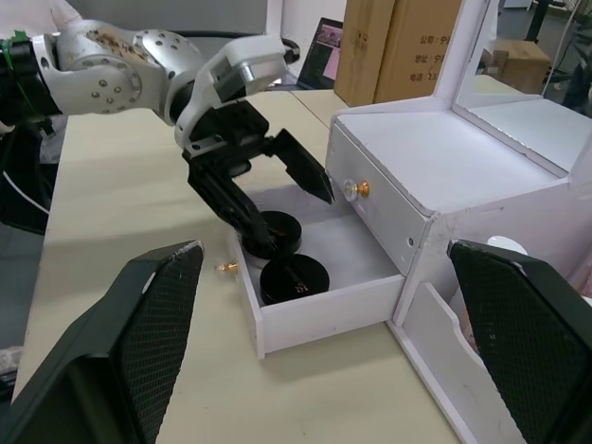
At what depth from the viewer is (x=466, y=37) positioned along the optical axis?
32.9 cm

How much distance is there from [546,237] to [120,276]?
0.30m

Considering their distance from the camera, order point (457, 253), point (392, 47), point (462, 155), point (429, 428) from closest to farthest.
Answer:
point (457, 253) < point (429, 428) < point (462, 155) < point (392, 47)

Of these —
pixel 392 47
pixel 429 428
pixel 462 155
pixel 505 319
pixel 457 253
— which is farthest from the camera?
pixel 392 47

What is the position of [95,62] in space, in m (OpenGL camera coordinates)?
(-0.142, 0.113, -0.259)

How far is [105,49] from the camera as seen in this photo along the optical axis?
261mm

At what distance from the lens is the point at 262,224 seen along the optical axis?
10.54 inches

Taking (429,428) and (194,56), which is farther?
(194,56)

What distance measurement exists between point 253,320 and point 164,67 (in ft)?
0.66

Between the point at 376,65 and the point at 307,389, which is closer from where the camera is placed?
the point at 307,389

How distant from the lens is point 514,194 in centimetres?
23.8

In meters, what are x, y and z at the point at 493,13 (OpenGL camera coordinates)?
(0.169, 0.179, -0.315)

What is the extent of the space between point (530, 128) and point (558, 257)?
0.11 metres

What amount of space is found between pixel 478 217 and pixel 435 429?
0.14 metres

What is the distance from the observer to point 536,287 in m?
0.07

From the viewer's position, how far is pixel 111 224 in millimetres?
372

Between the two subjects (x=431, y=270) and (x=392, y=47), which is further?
(x=392, y=47)

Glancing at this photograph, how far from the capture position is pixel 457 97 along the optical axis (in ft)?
1.20

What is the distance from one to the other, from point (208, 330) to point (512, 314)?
0.803 ft

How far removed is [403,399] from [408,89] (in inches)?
20.83

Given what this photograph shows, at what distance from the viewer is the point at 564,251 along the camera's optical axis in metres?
0.29

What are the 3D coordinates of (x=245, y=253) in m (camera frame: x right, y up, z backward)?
(-0.042, -0.026, -0.313)

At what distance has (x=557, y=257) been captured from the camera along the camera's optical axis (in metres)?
0.30
